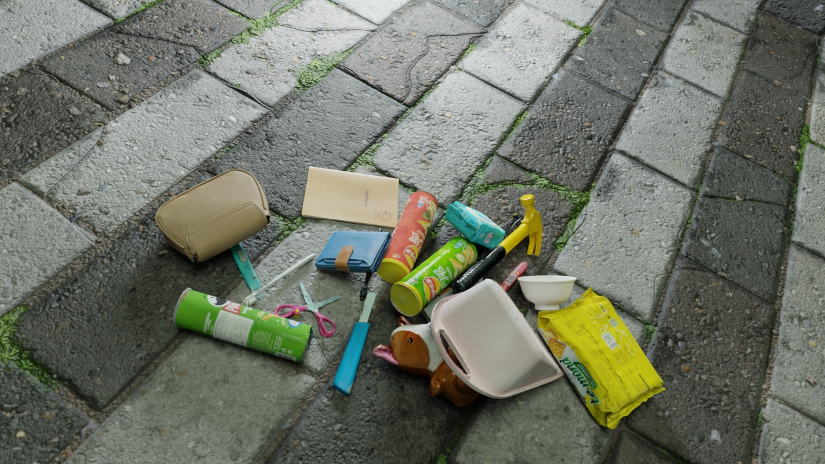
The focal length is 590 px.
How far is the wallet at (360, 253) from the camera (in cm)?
117.6
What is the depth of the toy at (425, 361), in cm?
105.5
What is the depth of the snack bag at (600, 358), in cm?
114.0
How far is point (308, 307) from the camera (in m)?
1.111
